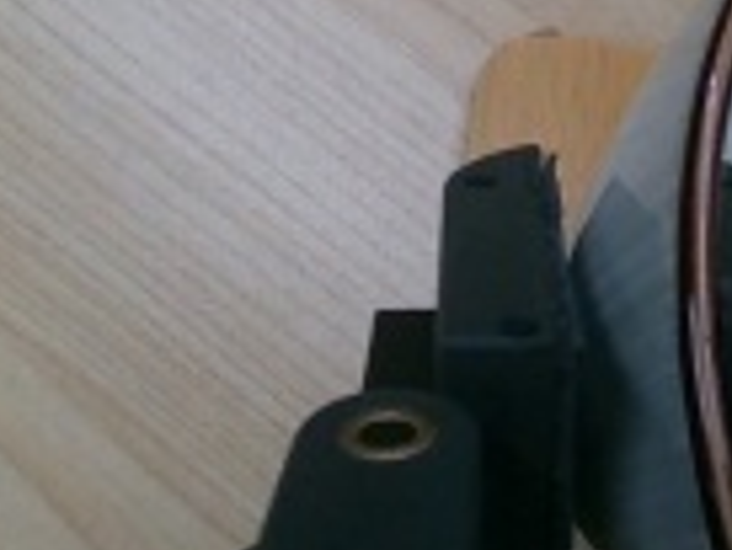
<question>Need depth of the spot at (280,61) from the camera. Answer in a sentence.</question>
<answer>Its depth is about 18.9 cm.</answer>
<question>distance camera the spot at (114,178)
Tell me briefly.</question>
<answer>Roughly 17.9 cm.</answer>
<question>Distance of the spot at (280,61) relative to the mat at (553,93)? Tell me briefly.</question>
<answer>4.5 cm or so.</answer>
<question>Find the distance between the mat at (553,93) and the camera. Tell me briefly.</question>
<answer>18.7 cm from the camera.</answer>
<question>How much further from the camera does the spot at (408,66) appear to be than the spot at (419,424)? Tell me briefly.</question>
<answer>Roughly 12.0 cm farther from the camera.</answer>
